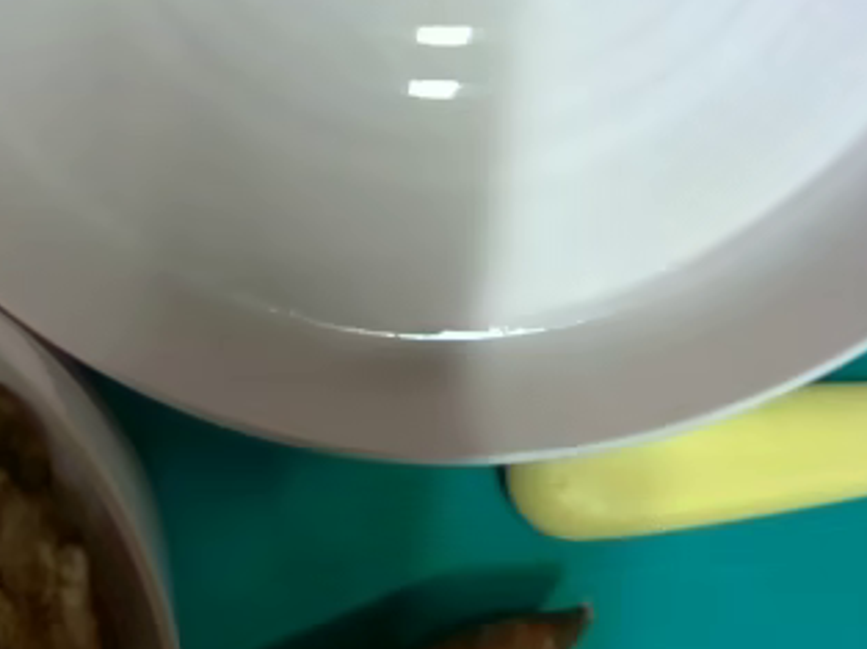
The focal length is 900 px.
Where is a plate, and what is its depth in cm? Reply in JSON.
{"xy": [456, 189], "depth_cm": 12.9}
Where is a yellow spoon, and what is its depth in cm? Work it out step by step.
Location: (849, 440)
Edge pixels: (845, 386), (862, 495)
Span in the image = sqrt((862 - 845)**2 + (495 - 386)**2) = 110 px
Real span ~ 1.7 cm
Depth = focal length * real span / span in the image = 900 * 1.7 / 110 = 13.9 cm
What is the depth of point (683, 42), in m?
0.123
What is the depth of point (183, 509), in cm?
14.4
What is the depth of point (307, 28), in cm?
12.5
